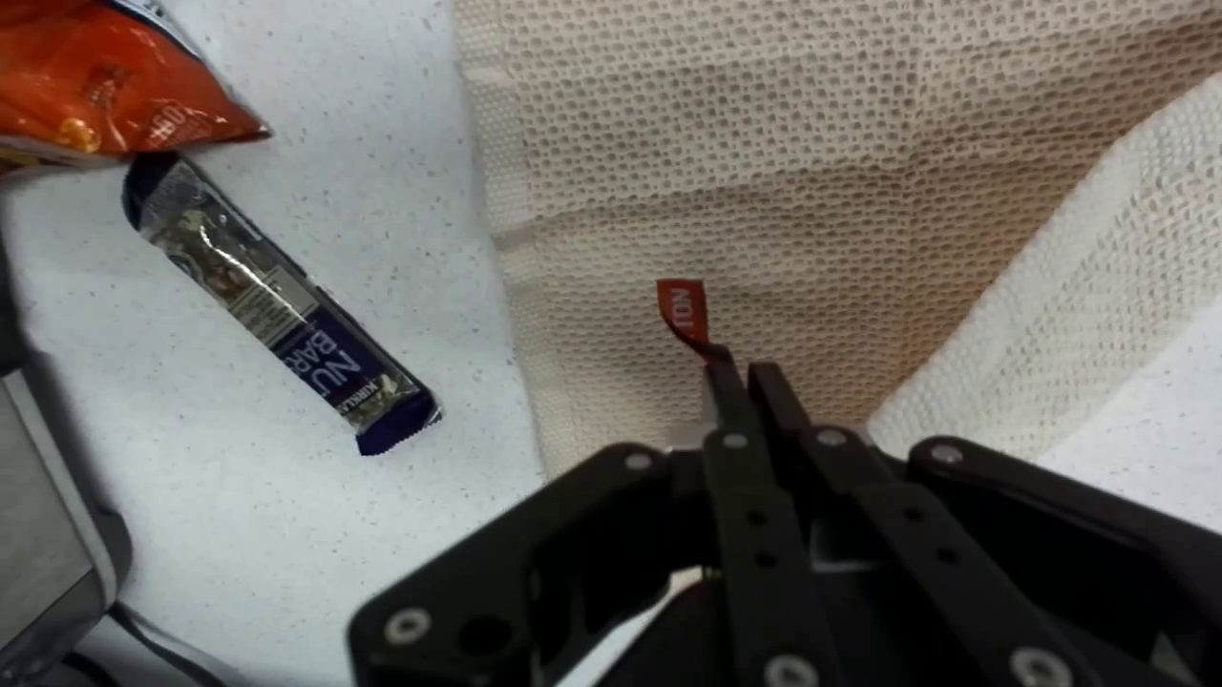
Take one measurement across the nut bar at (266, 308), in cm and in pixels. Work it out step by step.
Actual size: about 3.5 cm
Opposite edges: (246, 329), (303, 272)
Size in pixels = sqrt((303 - 246)^2 + (329 - 272)^2) = 81 px
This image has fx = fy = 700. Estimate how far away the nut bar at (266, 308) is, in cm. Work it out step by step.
Distance from the camera = focal length * actual size / size in pixels = 700 * 3.5 / 81 = 30.2 cm
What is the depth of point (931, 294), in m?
0.268
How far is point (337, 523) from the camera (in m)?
0.393
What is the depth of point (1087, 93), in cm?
22.4
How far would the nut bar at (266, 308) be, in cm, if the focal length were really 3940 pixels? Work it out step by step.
Distance from the camera = focal length * actual size / size in pixels = 3940 * 3.5 / 81 = 170.2 cm
